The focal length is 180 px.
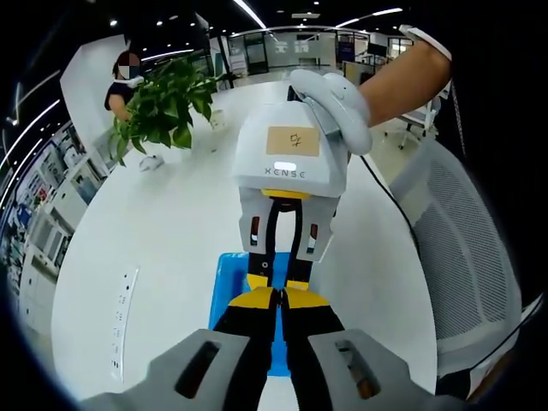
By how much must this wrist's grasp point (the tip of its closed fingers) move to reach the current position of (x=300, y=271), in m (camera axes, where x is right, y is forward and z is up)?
(0.017, 0.038, 0.001)

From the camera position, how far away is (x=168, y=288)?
266 mm

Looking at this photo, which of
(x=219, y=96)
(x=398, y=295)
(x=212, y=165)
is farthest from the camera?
(x=219, y=96)

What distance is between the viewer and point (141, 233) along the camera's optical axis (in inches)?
14.23

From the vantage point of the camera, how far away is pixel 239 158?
0.090 metres

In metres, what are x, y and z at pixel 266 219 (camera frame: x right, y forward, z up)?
(-0.009, 0.153, -0.011)

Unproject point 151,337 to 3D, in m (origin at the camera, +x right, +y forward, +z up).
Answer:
(-0.227, 0.198, -0.236)

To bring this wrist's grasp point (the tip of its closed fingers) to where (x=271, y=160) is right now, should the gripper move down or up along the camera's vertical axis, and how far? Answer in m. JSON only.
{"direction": "up", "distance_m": 0.080}

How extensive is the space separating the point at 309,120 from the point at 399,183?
1.222ft

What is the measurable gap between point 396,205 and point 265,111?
364 millimetres

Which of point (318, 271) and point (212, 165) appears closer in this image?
point (318, 271)

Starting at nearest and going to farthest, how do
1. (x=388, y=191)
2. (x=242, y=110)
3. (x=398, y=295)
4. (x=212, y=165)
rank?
(x=398, y=295) → (x=388, y=191) → (x=212, y=165) → (x=242, y=110)

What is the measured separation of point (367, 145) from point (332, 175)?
0.028m

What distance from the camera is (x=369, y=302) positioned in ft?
0.729

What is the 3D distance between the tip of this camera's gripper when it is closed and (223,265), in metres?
0.156

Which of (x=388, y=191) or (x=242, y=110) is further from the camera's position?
(x=242, y=110)

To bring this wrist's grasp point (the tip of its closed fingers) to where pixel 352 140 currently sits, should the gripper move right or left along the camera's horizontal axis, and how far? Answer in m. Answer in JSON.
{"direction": "right", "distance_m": 0.036}

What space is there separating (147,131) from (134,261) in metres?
0.340

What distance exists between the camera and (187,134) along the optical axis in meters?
0.442

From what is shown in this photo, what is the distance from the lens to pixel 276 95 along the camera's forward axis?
0.964 meters

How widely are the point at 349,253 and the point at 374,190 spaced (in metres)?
0.174

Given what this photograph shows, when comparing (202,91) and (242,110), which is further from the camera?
(242,110)

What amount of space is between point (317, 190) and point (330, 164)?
1.5cm

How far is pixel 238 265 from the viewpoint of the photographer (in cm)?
26.8

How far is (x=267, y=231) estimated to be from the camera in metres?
0.156

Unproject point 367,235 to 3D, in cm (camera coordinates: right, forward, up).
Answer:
(16.4, 30.0, -5.4)

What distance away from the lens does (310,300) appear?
8.6cm
